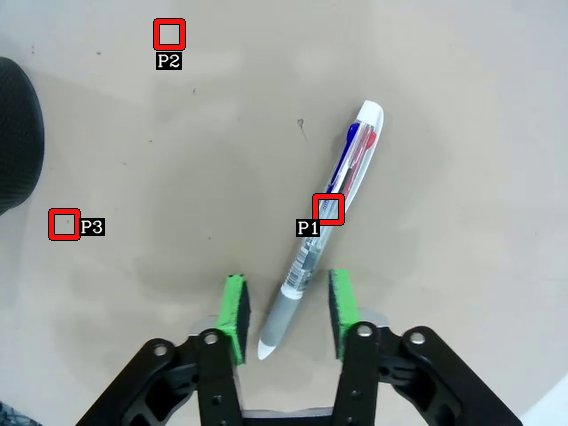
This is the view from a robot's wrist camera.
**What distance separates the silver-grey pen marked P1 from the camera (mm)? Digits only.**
135

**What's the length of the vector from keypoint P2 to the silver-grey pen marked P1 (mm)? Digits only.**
96

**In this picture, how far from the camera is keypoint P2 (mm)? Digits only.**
102

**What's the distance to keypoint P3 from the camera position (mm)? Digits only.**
132

